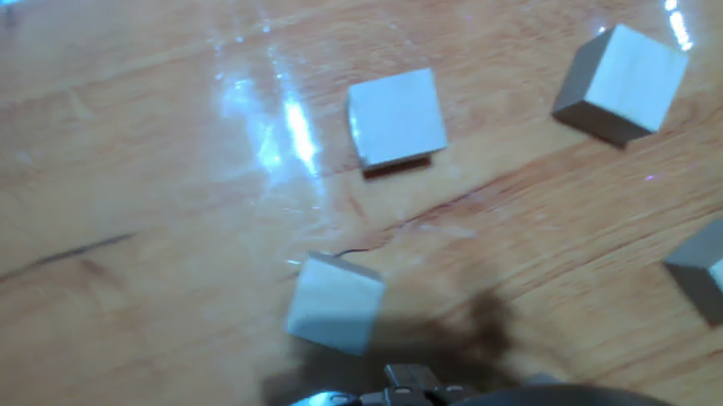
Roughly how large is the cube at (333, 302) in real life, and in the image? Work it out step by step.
Physical size ≈ 5.1 cm
Endpoints: (294, 290), (375, 316)
Size in the image = √((375 - 294)² + (316 - 290)²) = 85 px
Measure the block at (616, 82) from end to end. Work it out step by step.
Physical size ≈ 6.5 cm
Endpoints: (571, 64), (669, 105)
Size in the image = √((669 - 571)² + (105 - 64)²) = 106 px
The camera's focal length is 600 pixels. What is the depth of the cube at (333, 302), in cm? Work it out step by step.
Depth = focal length · physical size / size in the image = 600 · 5.1 / 85 = 36.0 cm
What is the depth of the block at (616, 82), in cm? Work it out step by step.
Depth = focal length · physical size / size in the image = 600 · 6.5 / 106 = 36.8 cm
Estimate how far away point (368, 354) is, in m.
0.41
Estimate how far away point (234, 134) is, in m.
0.40
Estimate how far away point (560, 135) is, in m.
0.41
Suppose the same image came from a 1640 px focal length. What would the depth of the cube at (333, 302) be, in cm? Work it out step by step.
Depth = focal length · physical size / size in the image = 1640 · 5.1 / 85 = 98.4 cm
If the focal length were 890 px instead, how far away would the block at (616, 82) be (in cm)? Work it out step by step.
Depth = focal length · physical size / size in the image = 890 · 6.5 / 106 = 54.6 cm
